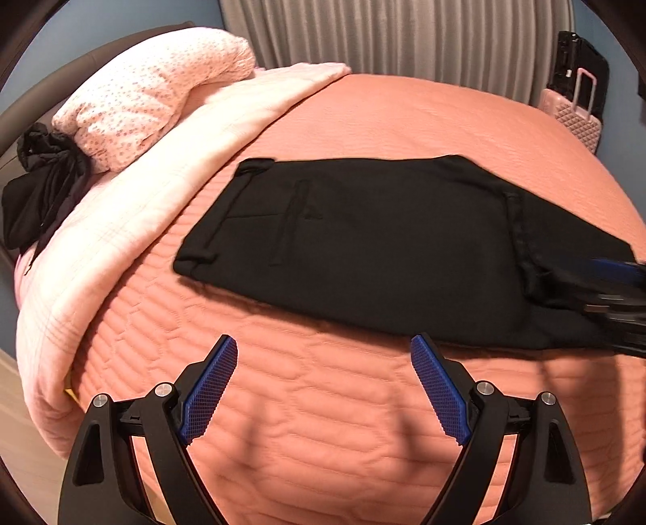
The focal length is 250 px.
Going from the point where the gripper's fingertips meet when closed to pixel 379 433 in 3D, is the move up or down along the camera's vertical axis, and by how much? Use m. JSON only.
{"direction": "down", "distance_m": 0.070}

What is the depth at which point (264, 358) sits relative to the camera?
6.95 inches

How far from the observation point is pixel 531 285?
7.15 inches

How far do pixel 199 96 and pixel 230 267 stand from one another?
77.3cm

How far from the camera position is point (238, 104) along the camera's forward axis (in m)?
0.517

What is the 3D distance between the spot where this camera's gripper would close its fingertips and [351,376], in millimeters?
53

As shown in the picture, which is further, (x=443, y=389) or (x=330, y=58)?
(x=330, y=58)

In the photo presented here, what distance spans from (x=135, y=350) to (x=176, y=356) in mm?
58

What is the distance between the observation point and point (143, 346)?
0.610 feet

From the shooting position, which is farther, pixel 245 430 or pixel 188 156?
pixel 188 156

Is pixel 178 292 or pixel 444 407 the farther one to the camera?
pixel 178 292

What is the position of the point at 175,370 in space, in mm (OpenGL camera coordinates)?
(-127, -84, -172)

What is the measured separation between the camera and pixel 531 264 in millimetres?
196

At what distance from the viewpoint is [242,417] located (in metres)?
0.148

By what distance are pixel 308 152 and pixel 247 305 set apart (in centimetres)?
28.2

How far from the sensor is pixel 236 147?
39.9cm

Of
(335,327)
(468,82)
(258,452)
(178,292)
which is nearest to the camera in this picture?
(258,452)

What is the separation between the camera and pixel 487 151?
0.363 meters

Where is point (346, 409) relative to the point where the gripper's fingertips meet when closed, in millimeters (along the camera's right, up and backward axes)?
(14, -57, -18)

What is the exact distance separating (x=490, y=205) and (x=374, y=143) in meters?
0.220

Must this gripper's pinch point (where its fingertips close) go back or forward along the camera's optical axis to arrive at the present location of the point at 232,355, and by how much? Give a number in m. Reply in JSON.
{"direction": "back", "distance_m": 0.026}

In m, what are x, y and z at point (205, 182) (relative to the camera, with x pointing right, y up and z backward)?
(-0.192, 0.143, -0.351)

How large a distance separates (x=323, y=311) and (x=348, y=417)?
0.080 metres

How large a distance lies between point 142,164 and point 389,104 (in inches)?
24.09

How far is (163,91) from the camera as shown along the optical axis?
0.407 metres

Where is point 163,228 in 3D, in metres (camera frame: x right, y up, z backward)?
(-0.219, 0.058, -0.285)

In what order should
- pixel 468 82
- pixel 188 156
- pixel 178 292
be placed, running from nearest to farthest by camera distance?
1. pixel 178 292
2. pixel 188 156
3. pixel 468 82
